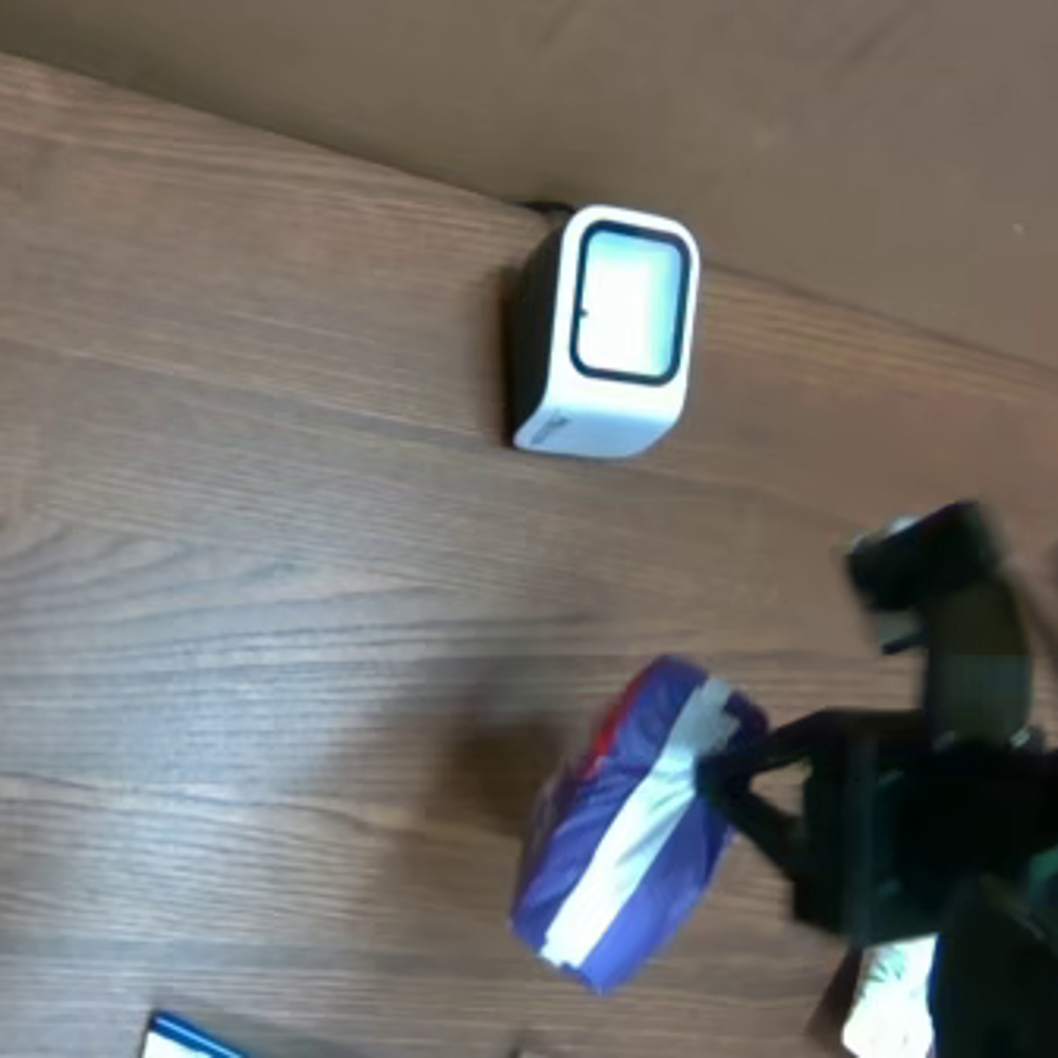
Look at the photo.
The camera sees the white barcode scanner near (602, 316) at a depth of 21.9in.
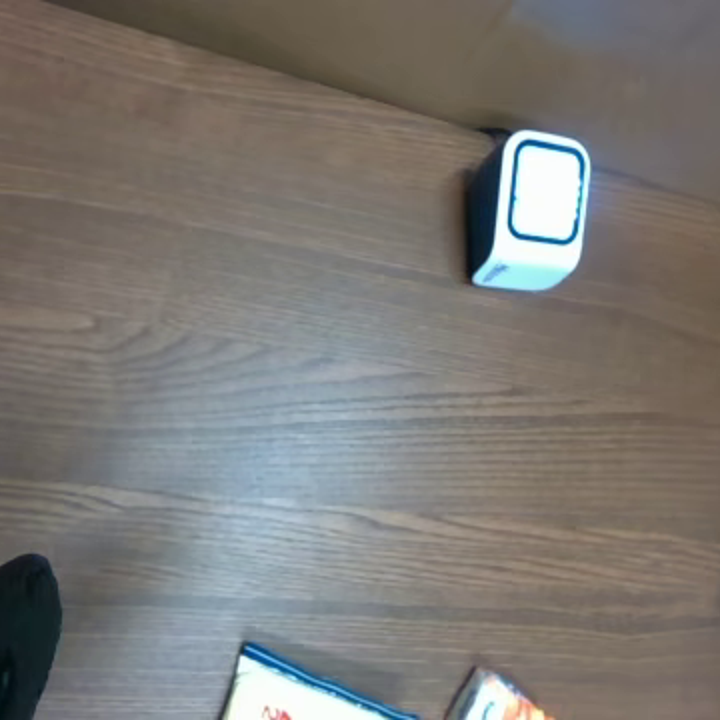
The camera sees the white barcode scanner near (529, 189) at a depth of 21.8in.
